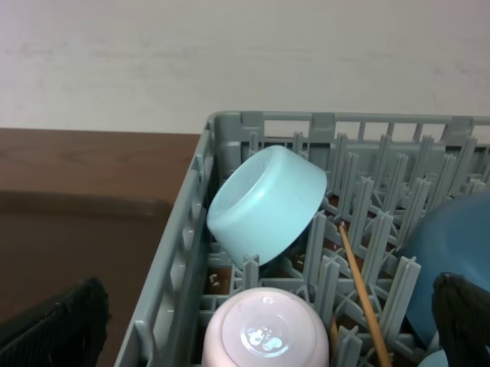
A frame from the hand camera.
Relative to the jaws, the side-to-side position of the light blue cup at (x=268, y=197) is 0.4 centimetres right.
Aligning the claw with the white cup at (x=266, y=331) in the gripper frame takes 0.2 centimetres right and 5.4 centimetres down.
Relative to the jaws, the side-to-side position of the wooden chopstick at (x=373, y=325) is 8.4 centimetres right.
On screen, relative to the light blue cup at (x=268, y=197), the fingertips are lower.
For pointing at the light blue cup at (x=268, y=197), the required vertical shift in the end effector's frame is down.
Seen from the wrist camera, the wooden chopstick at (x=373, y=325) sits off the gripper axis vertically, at 13.3 centimetres down.
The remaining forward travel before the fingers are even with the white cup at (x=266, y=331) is 3.7 centimetres.
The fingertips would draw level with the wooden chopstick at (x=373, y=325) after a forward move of 11.2 centimetres.
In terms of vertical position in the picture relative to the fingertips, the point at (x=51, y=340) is further down.
